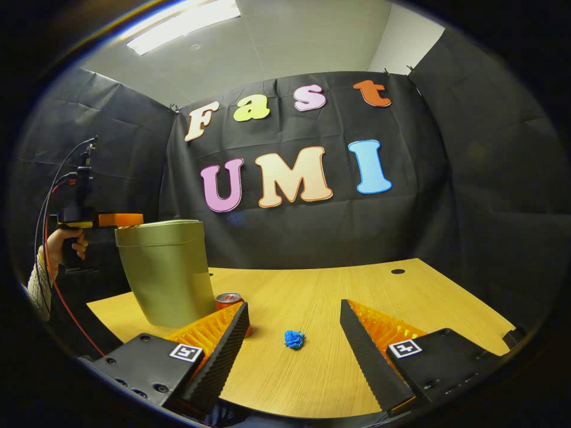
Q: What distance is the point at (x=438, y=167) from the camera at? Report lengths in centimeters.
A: 72.7
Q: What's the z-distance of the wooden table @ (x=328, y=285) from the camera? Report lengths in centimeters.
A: 60.6
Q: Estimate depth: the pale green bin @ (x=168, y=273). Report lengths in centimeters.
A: 33.6
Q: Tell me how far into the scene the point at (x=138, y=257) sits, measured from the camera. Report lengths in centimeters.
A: 31.9
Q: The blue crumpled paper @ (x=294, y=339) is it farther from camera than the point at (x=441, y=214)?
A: no
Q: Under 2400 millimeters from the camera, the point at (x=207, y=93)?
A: yes
